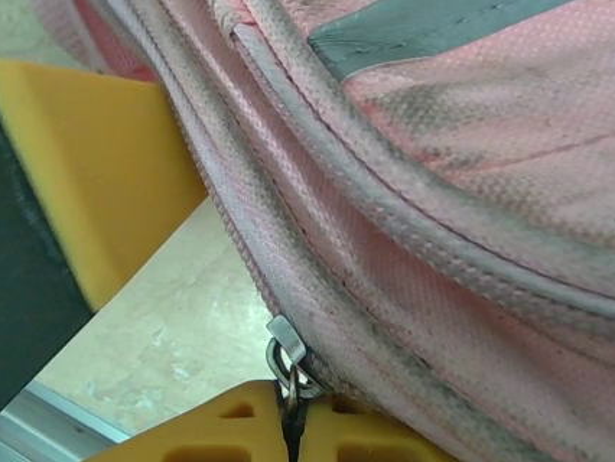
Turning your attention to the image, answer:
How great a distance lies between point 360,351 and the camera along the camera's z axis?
3.37 inches

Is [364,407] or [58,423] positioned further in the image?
[58,423]

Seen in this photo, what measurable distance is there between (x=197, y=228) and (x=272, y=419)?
176 millimetres

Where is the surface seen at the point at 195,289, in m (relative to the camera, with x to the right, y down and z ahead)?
(-0.049, 0.026, 0.250)

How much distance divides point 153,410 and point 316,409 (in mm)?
206

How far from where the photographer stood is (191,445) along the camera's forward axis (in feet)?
0.237

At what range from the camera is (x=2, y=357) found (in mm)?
65

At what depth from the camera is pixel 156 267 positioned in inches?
10.13

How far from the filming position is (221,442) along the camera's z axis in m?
0.073

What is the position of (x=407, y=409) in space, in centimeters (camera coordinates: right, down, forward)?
(1.4, 2.5, 8.1)

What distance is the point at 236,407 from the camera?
8.2cm

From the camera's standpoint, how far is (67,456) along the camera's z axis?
290mm

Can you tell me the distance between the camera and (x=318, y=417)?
7.8cm

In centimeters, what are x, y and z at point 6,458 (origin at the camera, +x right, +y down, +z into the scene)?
(-16.4, 12.4, 30.7)

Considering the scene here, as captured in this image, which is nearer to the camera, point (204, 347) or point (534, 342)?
point (534, 342)

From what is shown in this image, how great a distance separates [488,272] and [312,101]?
0.122 feet

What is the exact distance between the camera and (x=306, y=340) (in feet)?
0.284

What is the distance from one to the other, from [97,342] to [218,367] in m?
0.068

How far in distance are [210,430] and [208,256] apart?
0.174m
